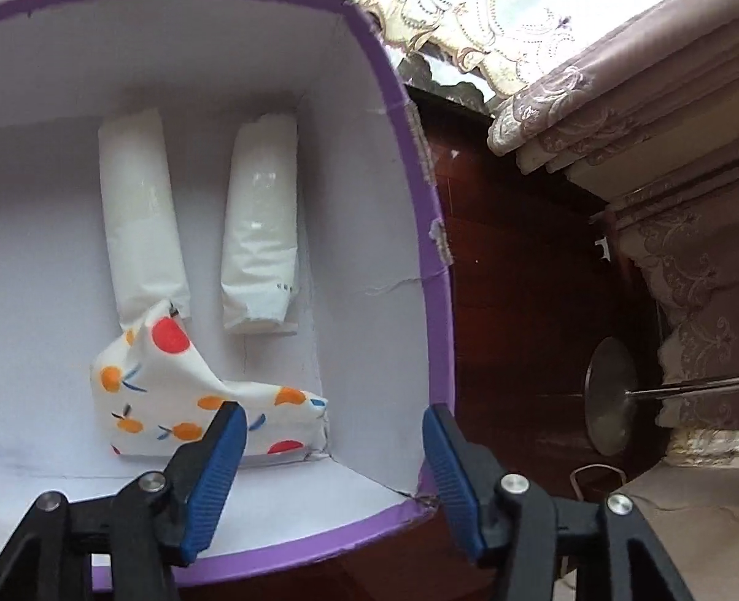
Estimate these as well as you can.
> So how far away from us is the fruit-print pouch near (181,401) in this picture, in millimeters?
159mm.
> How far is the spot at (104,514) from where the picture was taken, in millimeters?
Depth: 61mm.
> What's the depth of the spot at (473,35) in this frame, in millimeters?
Around 809mm.
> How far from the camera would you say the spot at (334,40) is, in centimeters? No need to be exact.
It's roughly 17cm from the lens.
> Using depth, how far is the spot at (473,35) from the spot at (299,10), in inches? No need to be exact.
Around 36in.
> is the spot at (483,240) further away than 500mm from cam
yes
